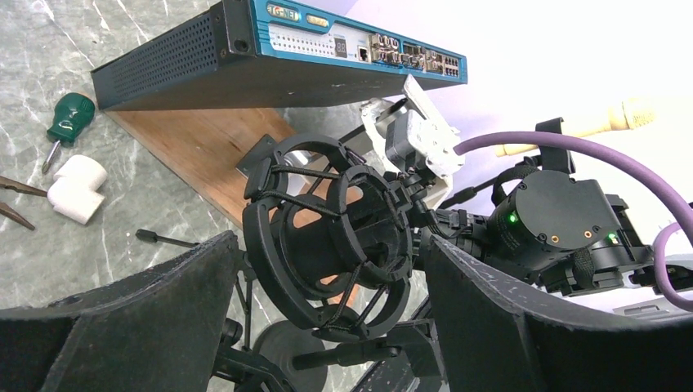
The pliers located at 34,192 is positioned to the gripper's left.
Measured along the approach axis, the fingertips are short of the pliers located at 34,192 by 0.140 m.
